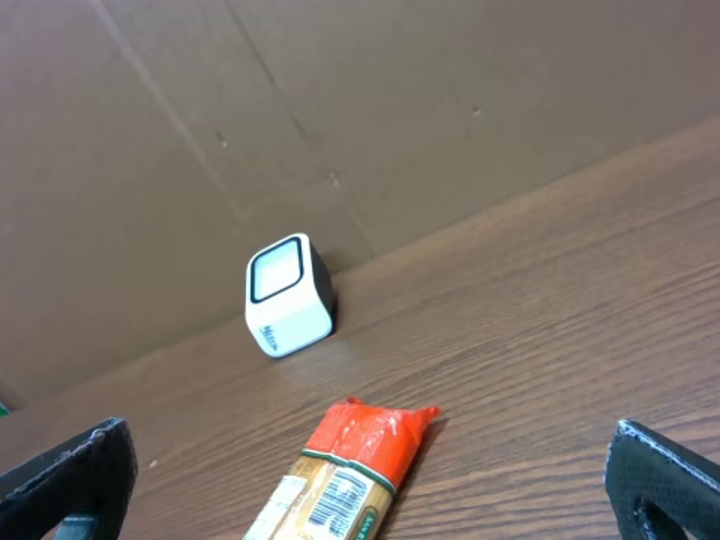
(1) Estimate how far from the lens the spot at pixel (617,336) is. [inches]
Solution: 13.3 in, roughly.
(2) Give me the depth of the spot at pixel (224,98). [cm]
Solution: Somewhere near 59.8 cm.
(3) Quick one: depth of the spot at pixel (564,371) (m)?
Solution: It's 0.335 m away.
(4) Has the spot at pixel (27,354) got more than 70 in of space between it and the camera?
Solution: No.
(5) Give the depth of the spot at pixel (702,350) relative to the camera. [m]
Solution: Close to 0.293 m.
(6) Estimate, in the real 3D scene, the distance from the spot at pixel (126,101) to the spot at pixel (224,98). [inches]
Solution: Approximately 5.1 in.
